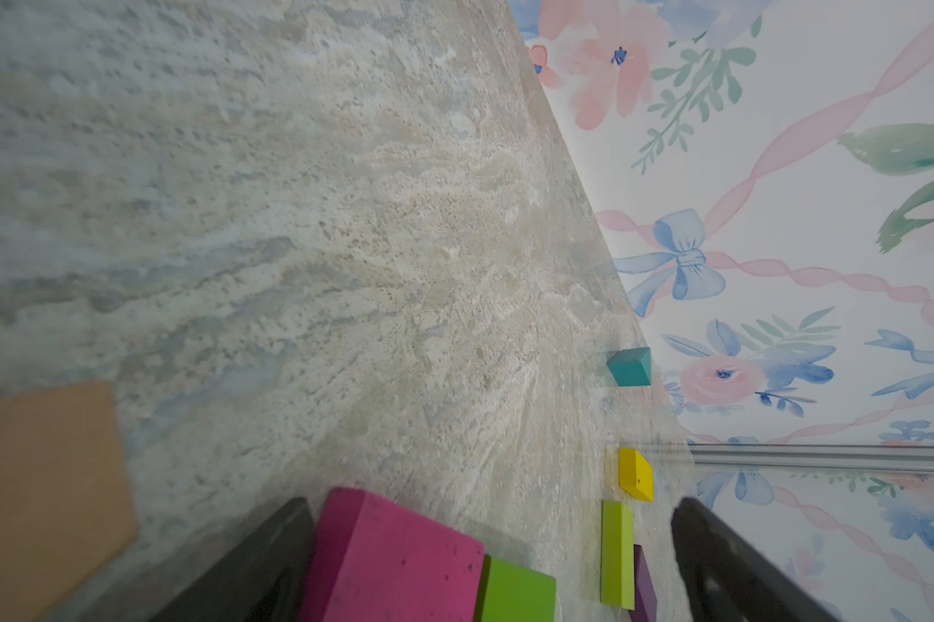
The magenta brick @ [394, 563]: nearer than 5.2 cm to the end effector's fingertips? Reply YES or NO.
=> YES
